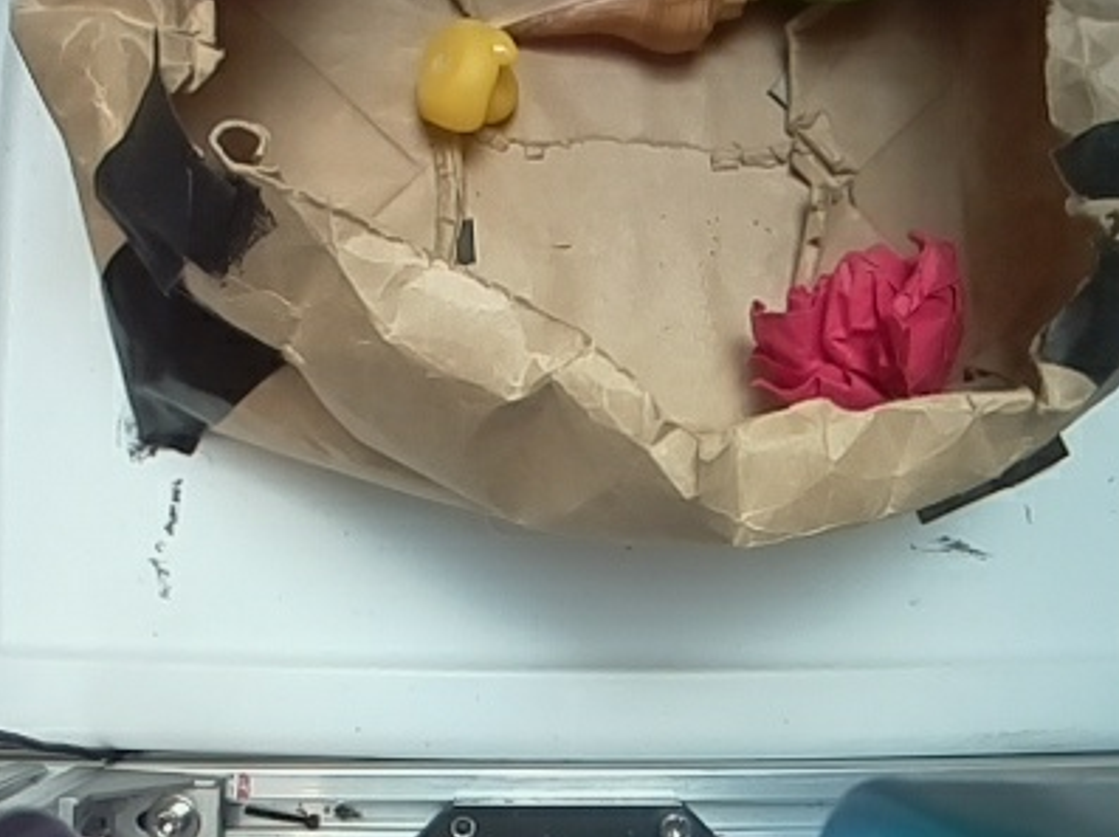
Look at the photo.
| the yellow duck width estimate | 2.8 centimeters |
